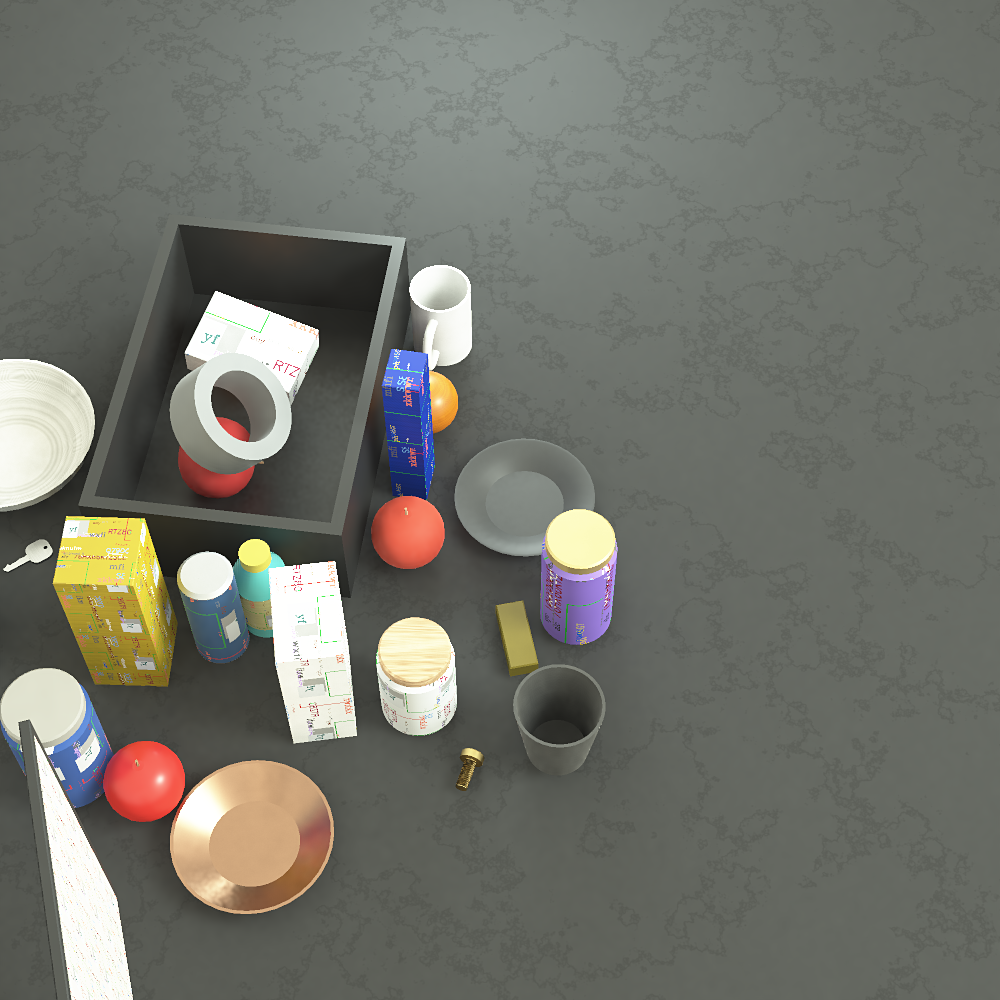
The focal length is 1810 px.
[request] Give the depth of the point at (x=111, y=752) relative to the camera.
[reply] 1.72m
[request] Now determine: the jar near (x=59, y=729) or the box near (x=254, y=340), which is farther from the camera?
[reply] The box
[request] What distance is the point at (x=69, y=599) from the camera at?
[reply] 1.64m
